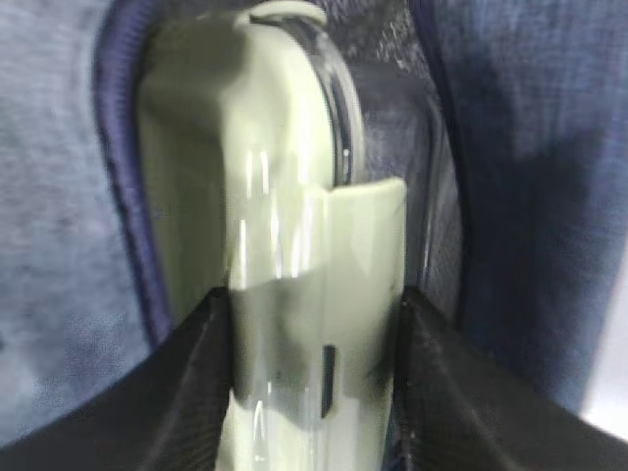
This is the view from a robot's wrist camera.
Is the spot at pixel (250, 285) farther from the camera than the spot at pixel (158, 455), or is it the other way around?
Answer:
The spot at pixel (250, 285)
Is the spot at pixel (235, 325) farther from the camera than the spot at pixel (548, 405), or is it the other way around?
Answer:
The spot at pixel (235, 325)
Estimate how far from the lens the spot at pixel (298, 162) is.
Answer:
9.0 cm
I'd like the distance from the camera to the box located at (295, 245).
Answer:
9.3 cm
